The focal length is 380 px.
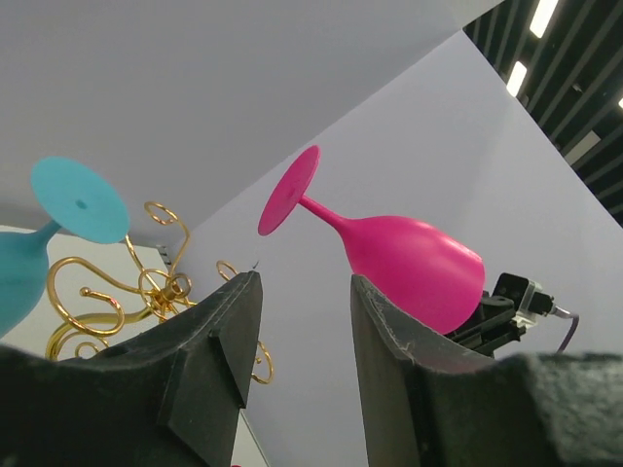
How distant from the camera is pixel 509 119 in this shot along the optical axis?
0.879m

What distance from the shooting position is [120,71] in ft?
1.785

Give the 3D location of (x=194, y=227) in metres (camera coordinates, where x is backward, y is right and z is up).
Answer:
(-1.033, -0.330, 0.028)

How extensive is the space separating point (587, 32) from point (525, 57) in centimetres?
68.8

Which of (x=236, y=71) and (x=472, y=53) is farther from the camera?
(x=472, y=53)

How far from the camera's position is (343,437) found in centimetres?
84.2

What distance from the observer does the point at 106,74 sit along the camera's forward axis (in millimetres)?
538

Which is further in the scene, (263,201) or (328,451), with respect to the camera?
(263,201)

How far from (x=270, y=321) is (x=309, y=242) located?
0.215 m

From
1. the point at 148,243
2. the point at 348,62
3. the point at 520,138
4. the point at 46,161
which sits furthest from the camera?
the point at 148,243

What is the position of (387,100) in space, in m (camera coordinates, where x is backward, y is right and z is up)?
(-0.954, 0.181, 0.343)

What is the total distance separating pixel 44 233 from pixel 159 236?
2.399 ft

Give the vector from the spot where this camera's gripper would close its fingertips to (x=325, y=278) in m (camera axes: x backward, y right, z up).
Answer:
(-0.762, 0.028, -0.082)

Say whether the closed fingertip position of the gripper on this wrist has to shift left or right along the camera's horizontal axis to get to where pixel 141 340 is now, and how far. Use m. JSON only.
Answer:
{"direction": "left", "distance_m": 0.034}

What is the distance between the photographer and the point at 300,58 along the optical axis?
711 millimetres

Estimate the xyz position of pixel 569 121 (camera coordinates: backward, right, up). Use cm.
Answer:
(-322.5, 217.7, 99.6)

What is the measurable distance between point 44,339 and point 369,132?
78.6 centimetres

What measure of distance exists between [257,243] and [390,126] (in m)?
0.445

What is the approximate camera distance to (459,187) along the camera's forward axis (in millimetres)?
886

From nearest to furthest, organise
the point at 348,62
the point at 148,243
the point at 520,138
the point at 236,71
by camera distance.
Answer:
the point at 236,71
the point at 348,62
the point at 520,138
the point at 148,243

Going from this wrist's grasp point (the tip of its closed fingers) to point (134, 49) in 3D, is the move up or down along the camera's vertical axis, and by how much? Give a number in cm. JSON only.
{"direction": "up", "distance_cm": 27.9}

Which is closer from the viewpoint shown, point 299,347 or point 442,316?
point 442,316

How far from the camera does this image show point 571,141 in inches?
131.76

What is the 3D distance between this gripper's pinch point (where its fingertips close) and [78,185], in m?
0.225

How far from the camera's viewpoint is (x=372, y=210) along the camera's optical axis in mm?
923

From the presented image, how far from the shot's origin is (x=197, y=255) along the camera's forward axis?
1025 mm

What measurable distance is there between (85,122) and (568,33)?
3261mm
